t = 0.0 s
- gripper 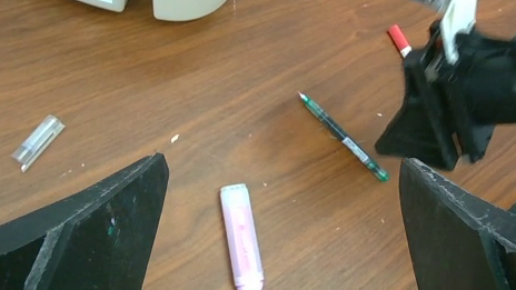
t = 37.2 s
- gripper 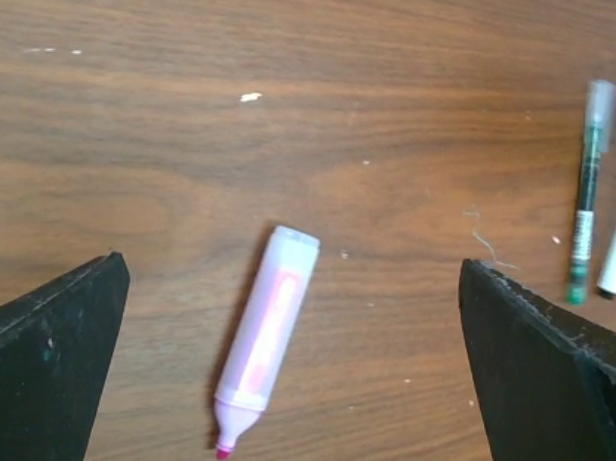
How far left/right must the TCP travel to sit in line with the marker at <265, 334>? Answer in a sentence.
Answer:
The lateral move that lines the hand up with the marker at <265, 334> is 15 mm left.
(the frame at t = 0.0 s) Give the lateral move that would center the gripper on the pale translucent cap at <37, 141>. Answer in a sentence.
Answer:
To be in line with the pale translucent cap at <37, 141>, the fingertips should slide 194 mm left.
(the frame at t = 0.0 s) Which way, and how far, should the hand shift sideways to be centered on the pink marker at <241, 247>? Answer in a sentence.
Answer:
The arm's lateral step to align the jaws with the pink marker at <241, 247> is 42 mm left.
